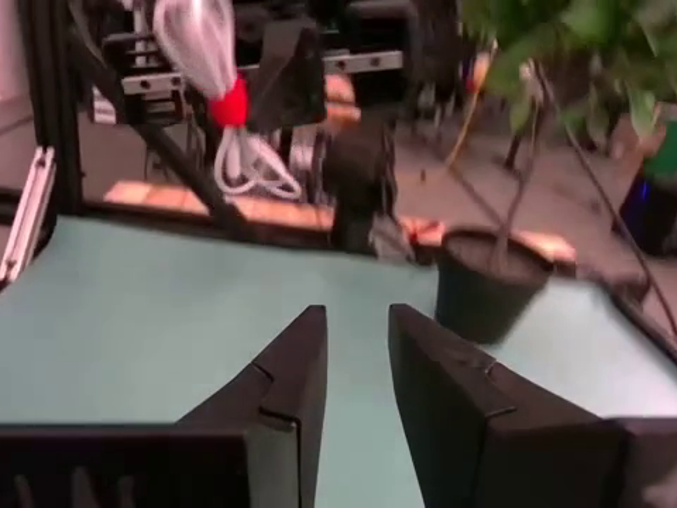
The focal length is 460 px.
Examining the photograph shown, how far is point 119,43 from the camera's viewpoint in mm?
271

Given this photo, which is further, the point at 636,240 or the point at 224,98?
the point at 636,240

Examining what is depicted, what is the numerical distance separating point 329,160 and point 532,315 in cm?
30.6

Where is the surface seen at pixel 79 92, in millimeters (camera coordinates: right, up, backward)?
(-286, 179, -493)

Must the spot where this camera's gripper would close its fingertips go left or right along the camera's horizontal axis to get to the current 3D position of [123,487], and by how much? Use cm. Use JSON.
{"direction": "left", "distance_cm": 2.4}

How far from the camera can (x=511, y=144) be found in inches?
179.81

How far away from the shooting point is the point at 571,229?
3.24 metres

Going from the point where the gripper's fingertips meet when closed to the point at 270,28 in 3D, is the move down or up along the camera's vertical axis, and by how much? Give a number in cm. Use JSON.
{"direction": "up", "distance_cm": 13.8}

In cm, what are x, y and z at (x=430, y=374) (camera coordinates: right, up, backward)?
(1.5, -2.0, -7.6)

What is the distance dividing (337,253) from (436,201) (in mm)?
2743

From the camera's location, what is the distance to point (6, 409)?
32.0cm

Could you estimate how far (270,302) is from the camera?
0.49m

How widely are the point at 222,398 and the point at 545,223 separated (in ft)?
11.60

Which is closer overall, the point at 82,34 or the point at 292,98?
the point at 292,98

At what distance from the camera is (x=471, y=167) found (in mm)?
4195

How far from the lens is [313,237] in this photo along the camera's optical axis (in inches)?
24.22

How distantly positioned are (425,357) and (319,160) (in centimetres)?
49.9

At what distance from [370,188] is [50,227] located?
38.2 centimetres

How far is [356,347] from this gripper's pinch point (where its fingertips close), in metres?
0.35

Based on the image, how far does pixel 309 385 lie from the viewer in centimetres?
7.1

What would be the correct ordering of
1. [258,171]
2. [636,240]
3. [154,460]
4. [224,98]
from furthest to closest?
[636,240] → [258,171] → [224,98] → [154,460]

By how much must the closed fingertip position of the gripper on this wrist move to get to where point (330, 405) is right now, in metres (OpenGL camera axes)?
(-0.014, -0.107, -0.268)

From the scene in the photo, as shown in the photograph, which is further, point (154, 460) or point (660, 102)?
point (660, 102)

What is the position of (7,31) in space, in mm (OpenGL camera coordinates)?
(-2424, 1628, -3237)

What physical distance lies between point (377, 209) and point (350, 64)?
323mm

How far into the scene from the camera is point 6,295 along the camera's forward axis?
42.4 centimetres

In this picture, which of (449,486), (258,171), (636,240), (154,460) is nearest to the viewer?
(154,460)
